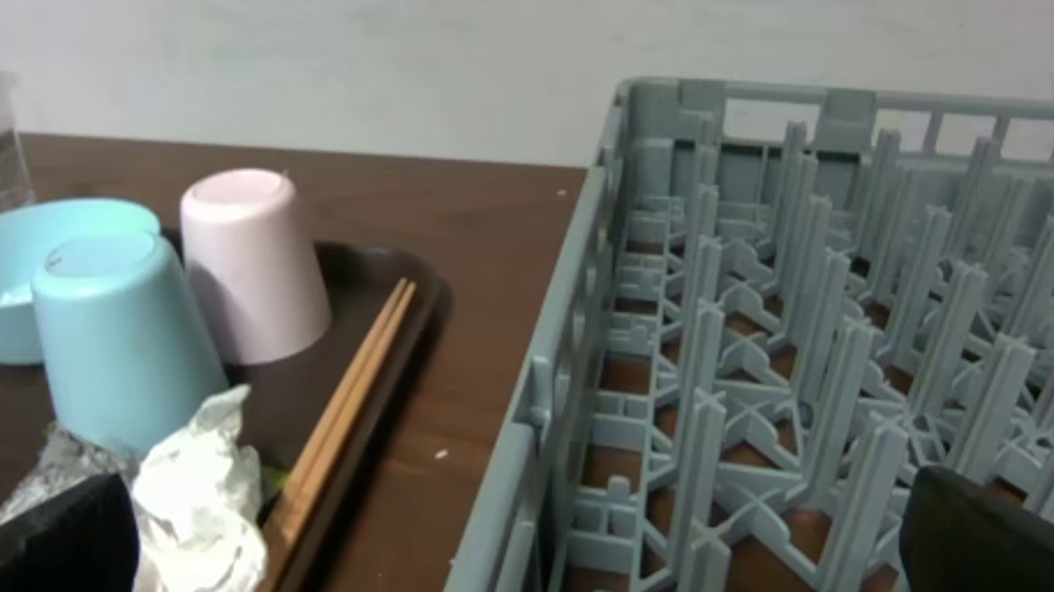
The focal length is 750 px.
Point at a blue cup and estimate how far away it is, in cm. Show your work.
Pixel: (137, 373)
Endpoints: (46, 369), (200, 311)
Span in the image = √((200 - 46)² + (369 - 311)²) = 165 px
True span ≈ 6.9 cm
Distance = focal length · true span / span in the image = 750 · 6.9 / 165 = 31.4 cm
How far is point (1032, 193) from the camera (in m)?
0.422
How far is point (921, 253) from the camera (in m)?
0.376
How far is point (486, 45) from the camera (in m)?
0.586
